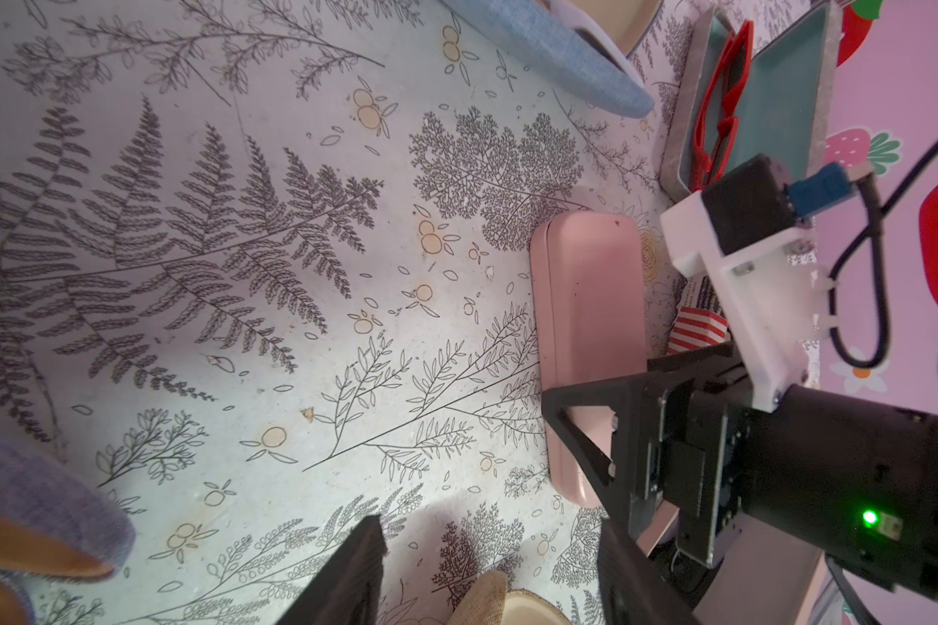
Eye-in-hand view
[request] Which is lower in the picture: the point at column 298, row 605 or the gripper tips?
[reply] the point at column 298, row 605
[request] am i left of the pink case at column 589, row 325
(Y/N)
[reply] Y
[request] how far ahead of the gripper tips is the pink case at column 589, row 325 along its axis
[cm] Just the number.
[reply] 12.2
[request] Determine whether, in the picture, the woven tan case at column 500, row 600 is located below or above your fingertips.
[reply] below
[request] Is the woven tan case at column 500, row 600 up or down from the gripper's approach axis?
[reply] down
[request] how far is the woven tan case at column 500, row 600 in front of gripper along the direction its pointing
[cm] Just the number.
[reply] 3.0
